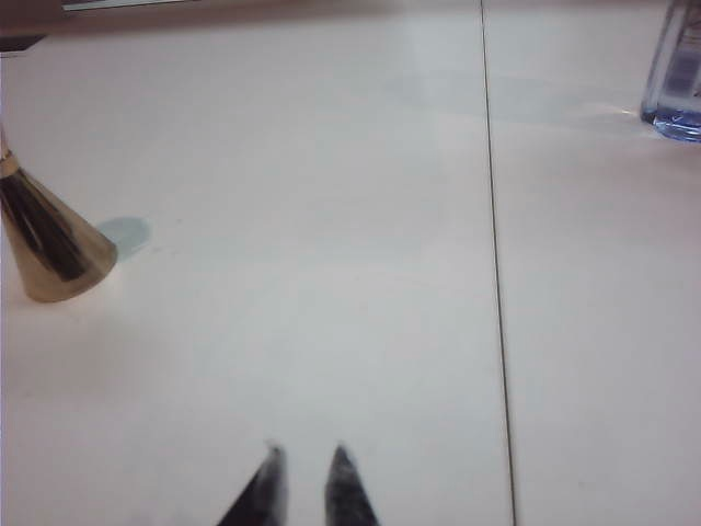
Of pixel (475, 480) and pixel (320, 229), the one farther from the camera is pixel (320, 229).
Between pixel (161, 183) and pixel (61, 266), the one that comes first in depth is pixel (61, 266).
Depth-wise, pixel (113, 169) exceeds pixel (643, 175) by 3.1 in.
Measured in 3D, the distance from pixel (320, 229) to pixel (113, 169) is 7.2 in.
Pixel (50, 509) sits 7.5 in from the camera.
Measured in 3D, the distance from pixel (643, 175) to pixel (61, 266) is 12.9 in.
